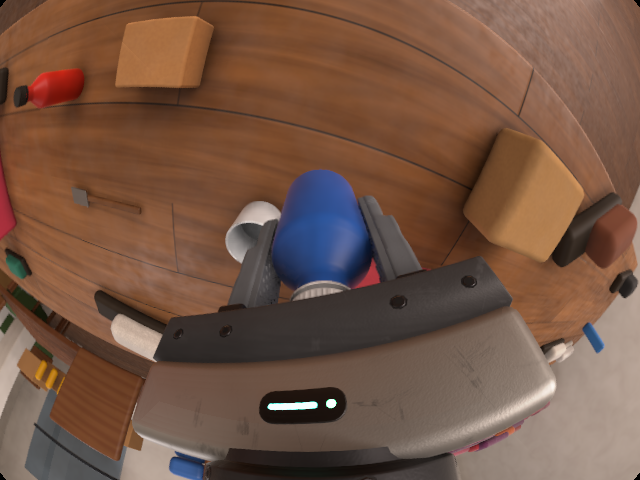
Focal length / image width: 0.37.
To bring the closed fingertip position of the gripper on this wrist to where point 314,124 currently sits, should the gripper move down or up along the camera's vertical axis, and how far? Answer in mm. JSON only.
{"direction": "up", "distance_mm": 121}

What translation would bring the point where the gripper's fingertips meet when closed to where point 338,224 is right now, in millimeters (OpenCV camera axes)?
(8, 5, -48)

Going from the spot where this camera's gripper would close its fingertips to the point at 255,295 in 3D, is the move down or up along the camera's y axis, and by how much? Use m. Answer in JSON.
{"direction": "down", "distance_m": 0.035}

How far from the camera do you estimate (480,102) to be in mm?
226

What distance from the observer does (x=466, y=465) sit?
2.48m

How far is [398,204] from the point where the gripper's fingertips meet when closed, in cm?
19.5

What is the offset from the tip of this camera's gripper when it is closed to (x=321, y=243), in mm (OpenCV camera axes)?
(0, 14, -52)

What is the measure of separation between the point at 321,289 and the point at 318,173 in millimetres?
96

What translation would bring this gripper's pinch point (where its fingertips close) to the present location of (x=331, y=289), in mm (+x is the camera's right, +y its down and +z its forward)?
(4, 30, -69)

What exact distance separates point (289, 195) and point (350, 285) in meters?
0.07

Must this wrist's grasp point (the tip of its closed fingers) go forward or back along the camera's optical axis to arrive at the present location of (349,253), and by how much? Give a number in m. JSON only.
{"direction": "back", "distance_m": 0.050}

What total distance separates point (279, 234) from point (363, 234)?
3.9 centimetres

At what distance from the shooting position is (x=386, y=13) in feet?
0.57

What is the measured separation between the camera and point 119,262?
0.36 m

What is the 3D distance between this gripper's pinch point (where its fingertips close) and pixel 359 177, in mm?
160

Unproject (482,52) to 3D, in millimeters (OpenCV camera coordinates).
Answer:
(208, -240, 186)

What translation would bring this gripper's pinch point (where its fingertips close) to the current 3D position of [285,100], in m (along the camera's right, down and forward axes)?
(-0.039, -0.145, 0.083)

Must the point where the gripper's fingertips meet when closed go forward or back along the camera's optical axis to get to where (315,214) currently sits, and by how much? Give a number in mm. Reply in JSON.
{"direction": "back", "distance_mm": 46}

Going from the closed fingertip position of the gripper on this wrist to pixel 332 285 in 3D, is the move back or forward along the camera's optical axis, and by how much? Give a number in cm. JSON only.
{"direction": "back", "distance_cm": 6.6}

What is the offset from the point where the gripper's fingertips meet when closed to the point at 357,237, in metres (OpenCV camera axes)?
(0.016, 0.011, -0.046)
